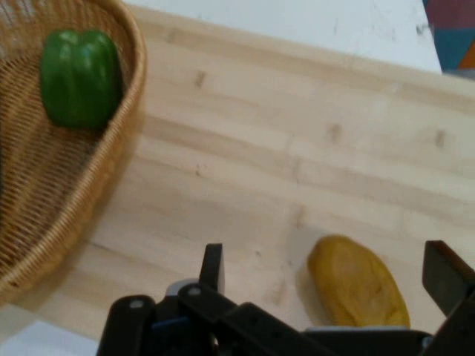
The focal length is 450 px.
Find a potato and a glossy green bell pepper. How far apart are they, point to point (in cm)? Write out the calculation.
Potato: pixel (358, 292), depth: about 31.7 cm
Glossy green bell pepper: pixel (79, 67), depth: about 38.8 cm
Offset across the image: about 28.2 cm
Depth offset = 38.8 - 31.7 = 7.1 cm
Distance = sqrt(offset across the image^2 + depth offset^2) = sqrt(28.2^2 + 7.1^2) = 29.1 cm
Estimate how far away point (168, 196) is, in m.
0.420
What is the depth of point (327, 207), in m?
0.408
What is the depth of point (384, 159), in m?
0.426
